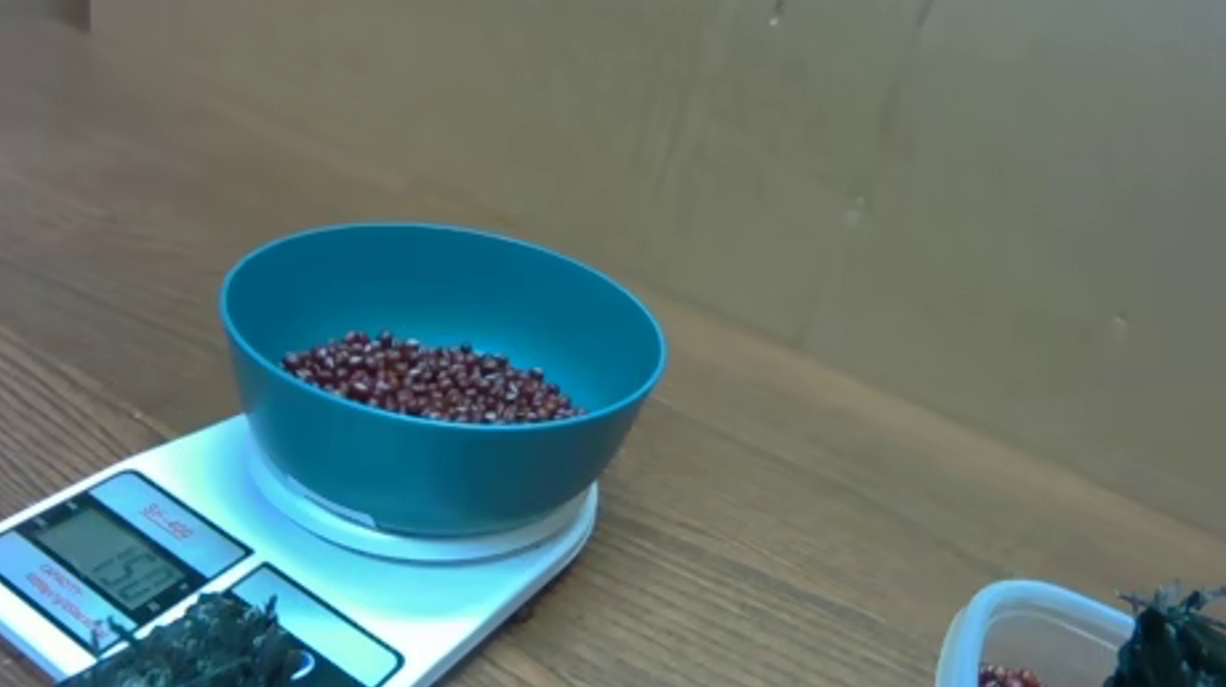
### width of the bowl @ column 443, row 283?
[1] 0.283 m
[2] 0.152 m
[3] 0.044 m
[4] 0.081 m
2

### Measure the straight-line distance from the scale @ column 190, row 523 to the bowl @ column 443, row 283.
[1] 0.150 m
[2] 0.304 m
1

